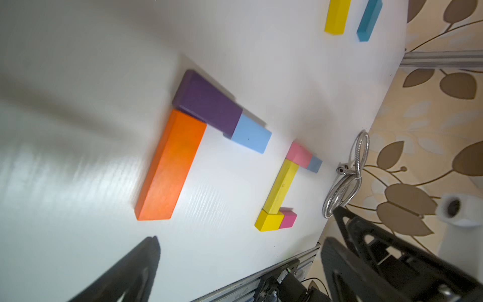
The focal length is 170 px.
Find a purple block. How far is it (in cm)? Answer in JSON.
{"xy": [200, 100], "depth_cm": 13.6}
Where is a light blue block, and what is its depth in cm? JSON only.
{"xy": [250, 135], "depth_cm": 18.6}
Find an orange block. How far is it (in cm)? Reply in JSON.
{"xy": [180, 141], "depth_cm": 13.7}
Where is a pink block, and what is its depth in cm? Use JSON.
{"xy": [299, 155], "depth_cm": 27.7}
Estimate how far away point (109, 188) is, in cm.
12.7
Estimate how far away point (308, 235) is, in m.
0.504
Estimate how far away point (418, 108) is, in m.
0.574
